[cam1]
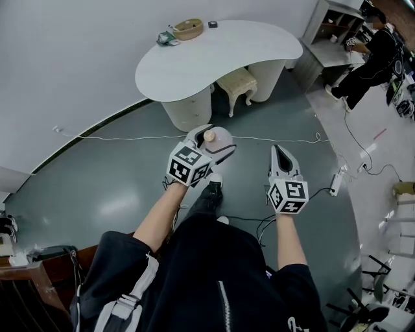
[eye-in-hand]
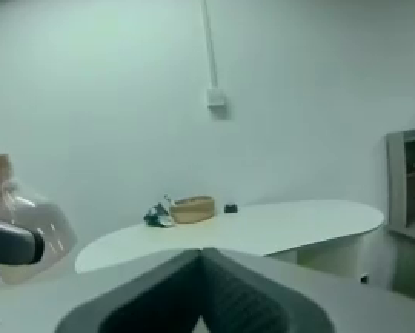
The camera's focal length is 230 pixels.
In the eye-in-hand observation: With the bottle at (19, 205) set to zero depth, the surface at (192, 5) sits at 98.4 centimeters.
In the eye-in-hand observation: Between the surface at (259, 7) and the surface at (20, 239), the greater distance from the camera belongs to the surface at (259, 7).
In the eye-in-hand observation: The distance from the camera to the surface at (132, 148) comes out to 117.4 centimeters.
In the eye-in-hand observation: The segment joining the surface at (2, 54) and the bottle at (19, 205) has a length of 158.3 centimeters.
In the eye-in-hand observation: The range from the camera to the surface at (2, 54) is 102.7 centimeters.
